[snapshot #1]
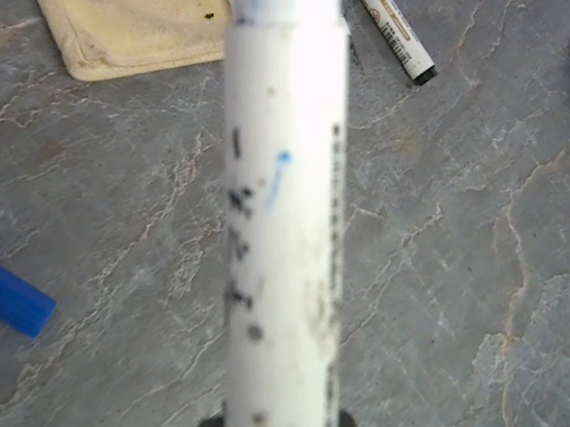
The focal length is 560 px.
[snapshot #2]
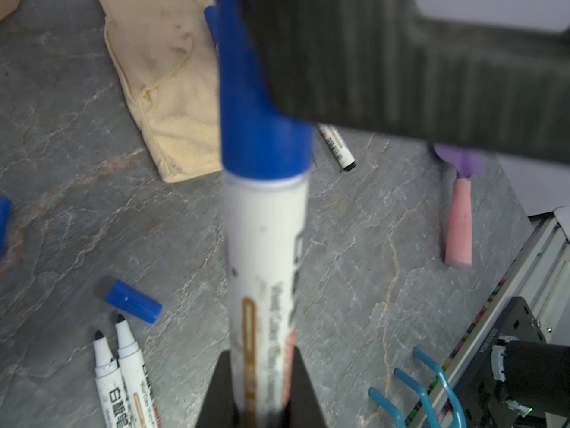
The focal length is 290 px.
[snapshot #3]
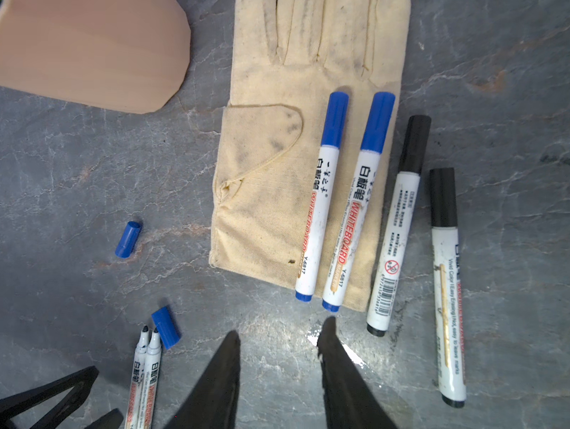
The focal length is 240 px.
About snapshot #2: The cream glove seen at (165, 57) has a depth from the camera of 0.226 m.
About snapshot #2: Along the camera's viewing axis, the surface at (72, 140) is 0.187 m out.
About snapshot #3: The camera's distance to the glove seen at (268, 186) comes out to 0.192 m.
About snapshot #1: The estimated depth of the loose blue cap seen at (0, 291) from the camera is 0.182 m.
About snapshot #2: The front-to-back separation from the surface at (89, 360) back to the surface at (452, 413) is 0.145 m.
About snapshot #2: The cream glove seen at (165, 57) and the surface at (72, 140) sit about 0.097 m from each other.
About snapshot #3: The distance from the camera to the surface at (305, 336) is 0.193 m.
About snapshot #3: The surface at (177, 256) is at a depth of 0.231 m.
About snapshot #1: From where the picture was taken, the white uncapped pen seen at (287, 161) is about 0.055 m away.
